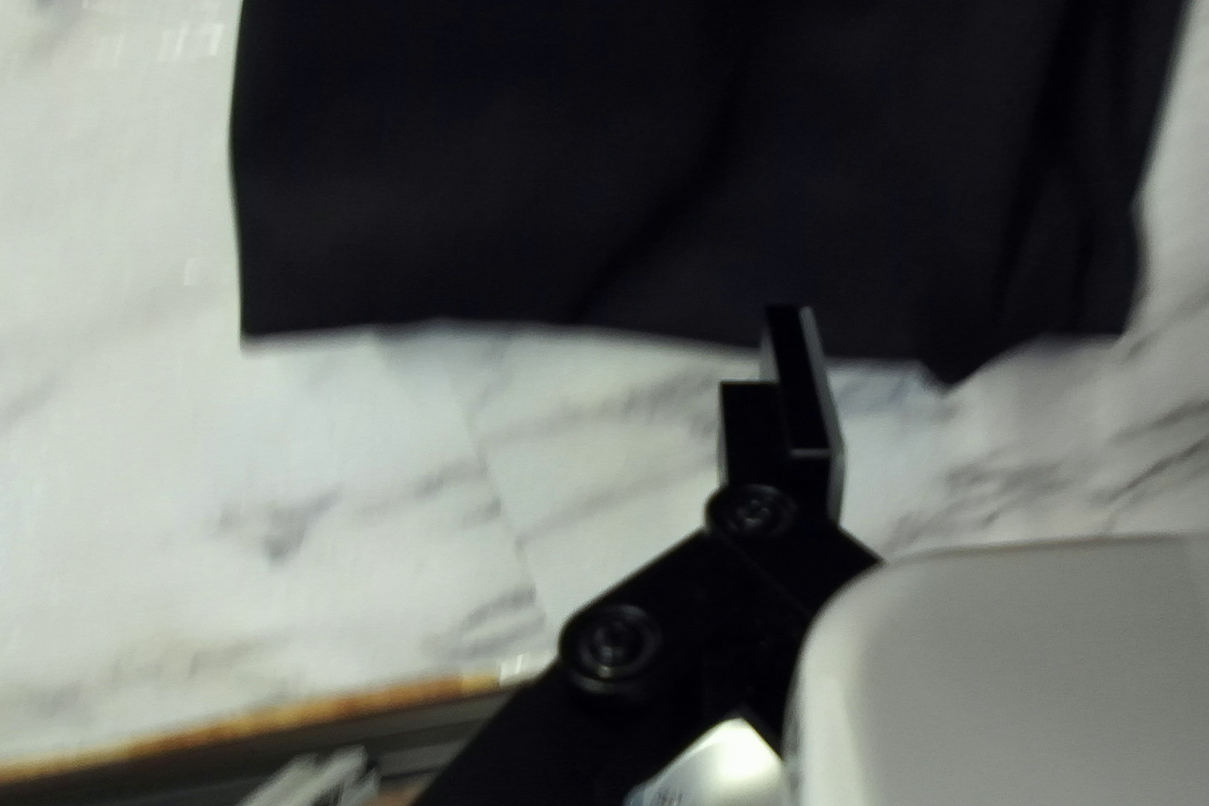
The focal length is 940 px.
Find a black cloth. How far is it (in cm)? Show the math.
Location: (663, 85)
Opposite edges: (233, 111), (1157, 111)
Apparent size = 1157 - 233 = 924 px
Actual size: about 23.6 cm
Depth = focal length * actual size / apparent size = 940 * 23.6 / 924 = 24.0 cm
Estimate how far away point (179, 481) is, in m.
0.30
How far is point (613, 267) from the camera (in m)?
0.25
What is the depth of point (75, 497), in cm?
30.5
